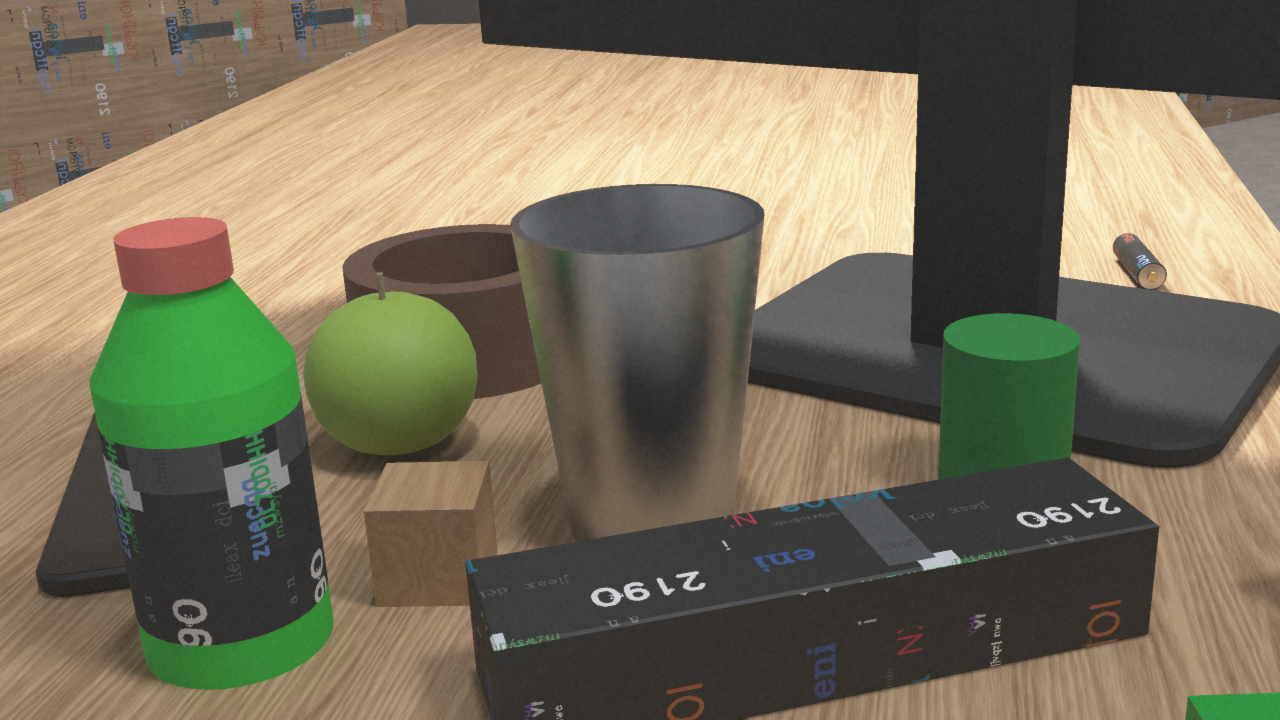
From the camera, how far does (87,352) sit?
67.5 cm

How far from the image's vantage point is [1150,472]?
1.671 feet

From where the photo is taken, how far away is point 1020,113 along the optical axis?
1.807 ft

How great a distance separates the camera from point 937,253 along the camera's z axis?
59.1 cm

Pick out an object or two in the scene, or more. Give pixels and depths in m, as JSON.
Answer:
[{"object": "cube", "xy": [428, 531], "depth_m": 0.436}, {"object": "cup", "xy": [642, 347], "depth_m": 0.428}]

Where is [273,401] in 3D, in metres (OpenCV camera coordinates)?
(-0.102, 0.012, 0.391)

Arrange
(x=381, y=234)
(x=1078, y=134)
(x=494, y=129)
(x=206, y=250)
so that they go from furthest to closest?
(x=494, y=129) > (x=1078, y=134) > (x=381, y=234) > (x=206, y=250)

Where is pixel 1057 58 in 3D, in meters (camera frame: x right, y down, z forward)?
(0.160, -0.116, 0.541)

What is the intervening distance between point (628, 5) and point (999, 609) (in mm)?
379

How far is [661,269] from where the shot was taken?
1.367 ft

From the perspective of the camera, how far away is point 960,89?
0.562 m

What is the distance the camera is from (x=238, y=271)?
785 millimetres

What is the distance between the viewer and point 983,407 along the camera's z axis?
0.478 metres

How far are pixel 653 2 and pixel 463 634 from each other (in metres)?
0.347

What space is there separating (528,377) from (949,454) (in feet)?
0.636

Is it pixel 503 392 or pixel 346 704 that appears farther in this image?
pixel 503 392

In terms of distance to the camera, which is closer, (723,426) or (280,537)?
(280,537)

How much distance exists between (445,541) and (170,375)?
0.338ft
